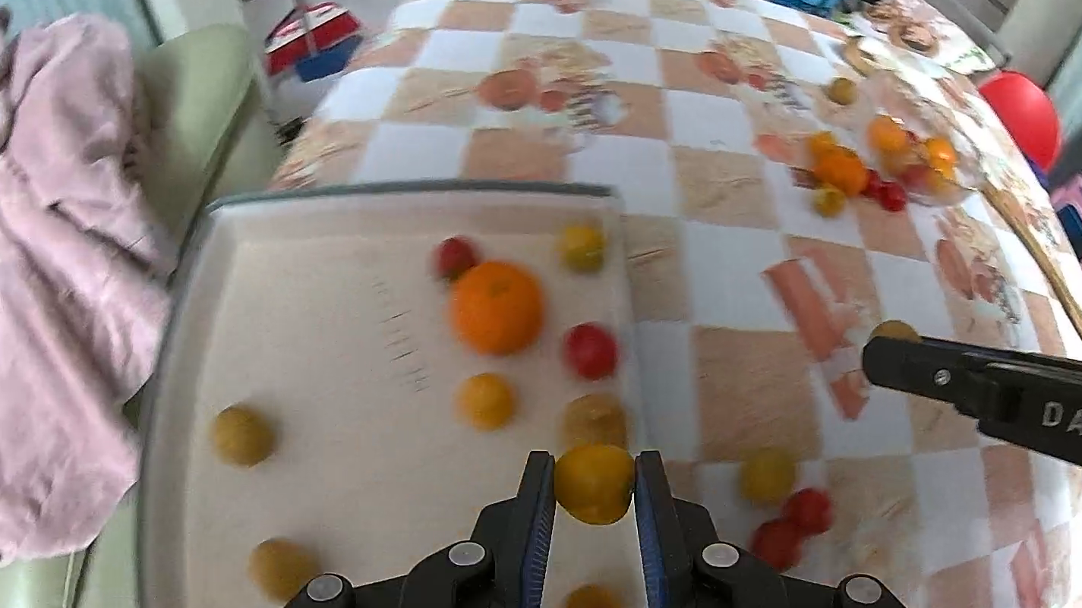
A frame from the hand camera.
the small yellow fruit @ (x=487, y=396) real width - 2 cm
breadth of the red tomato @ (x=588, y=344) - 2 cm
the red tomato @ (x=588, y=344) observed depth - 19 cm
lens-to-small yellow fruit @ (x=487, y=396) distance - 17 cm
